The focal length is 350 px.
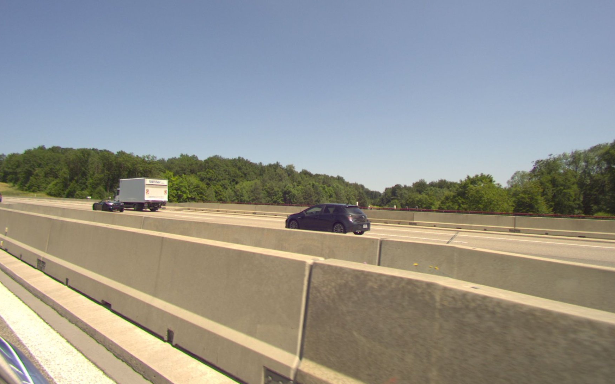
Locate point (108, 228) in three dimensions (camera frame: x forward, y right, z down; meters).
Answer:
(9.07, -5.21, 0.93)

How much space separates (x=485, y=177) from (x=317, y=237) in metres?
54.4

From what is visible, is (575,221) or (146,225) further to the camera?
(575,221)

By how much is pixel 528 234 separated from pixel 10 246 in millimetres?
22520

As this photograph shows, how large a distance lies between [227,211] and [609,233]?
3050cm

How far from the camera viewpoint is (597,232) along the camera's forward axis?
18076mm

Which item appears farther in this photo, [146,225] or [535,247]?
[535,247]

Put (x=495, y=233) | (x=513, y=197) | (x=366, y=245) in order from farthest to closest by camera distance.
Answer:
(x=513, y=197)
(x=495, y=233)
(x=366, y=245)

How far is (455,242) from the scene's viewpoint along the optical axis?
15.2m

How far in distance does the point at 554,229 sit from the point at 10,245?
2287 cm

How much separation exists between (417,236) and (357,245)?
2.51m

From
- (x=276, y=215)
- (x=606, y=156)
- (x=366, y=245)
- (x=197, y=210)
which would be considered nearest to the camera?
(x=366, y=245)

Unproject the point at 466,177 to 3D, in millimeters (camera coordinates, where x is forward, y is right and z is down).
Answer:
(64282, 28685, -2543)

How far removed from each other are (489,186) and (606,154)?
43673mm

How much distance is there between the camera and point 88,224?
393 inches

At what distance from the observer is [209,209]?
39503mm

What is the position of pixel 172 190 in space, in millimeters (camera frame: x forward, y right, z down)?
(35888, -13884, -158)

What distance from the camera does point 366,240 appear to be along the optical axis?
1492 centimetres

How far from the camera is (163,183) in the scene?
35.3 meters

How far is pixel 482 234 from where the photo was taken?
20.7 metres

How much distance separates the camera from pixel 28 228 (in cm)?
699

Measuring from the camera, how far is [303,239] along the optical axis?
1451 cm

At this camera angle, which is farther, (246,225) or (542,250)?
(246,225)
